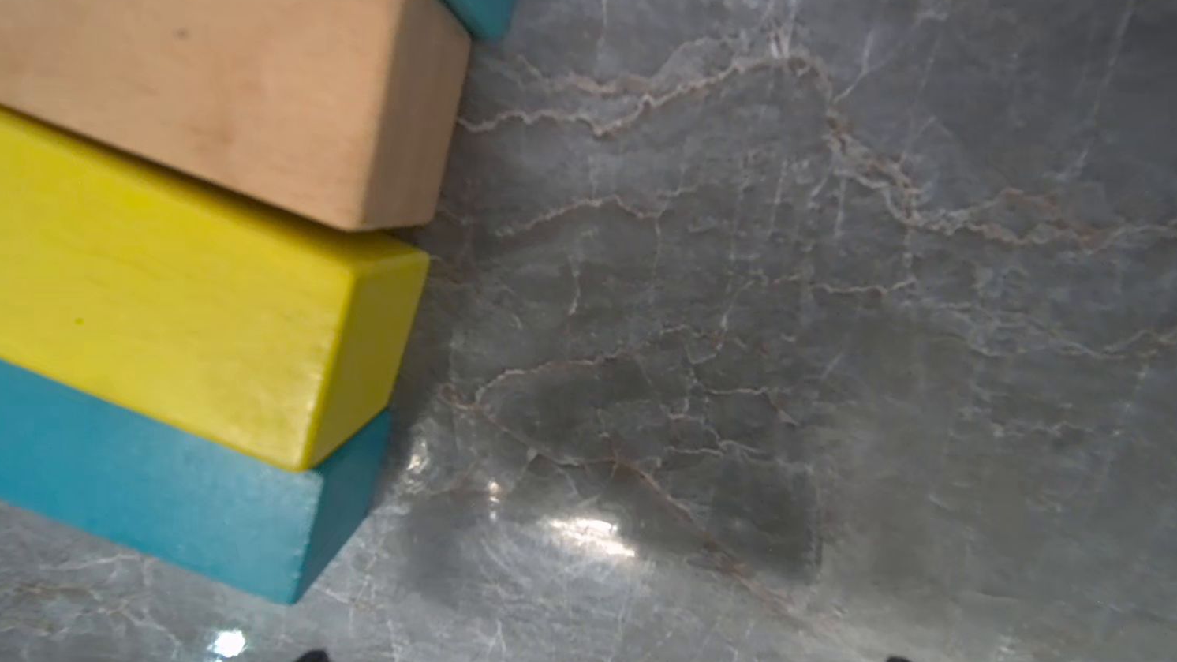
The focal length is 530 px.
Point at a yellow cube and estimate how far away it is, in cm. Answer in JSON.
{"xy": [134, 282], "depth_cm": 6.8}
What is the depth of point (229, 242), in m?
0.067
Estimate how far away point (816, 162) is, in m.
0.092
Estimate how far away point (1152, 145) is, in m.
0.090
